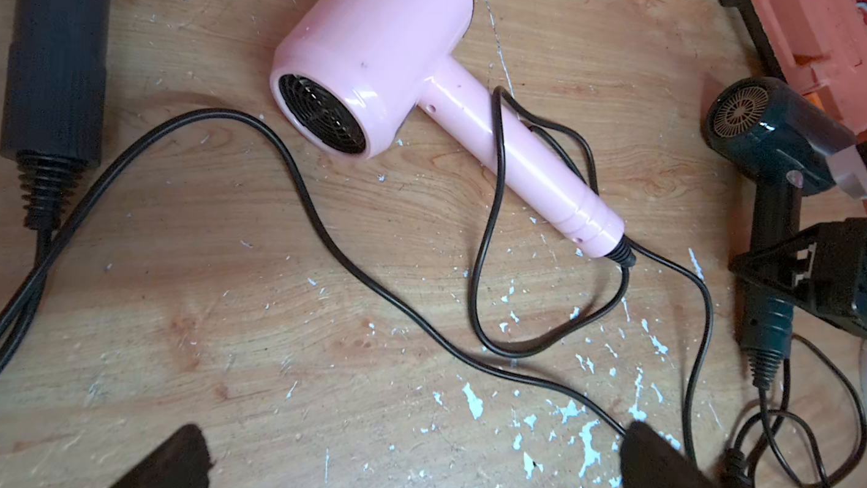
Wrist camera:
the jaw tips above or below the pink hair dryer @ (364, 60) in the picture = below
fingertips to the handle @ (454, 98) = 0.183 meters
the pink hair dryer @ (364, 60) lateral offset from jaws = 0.022 meters to the left
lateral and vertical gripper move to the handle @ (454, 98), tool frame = 0.026 meters to the right and 0.035 meters up
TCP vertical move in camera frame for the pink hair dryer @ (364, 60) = up
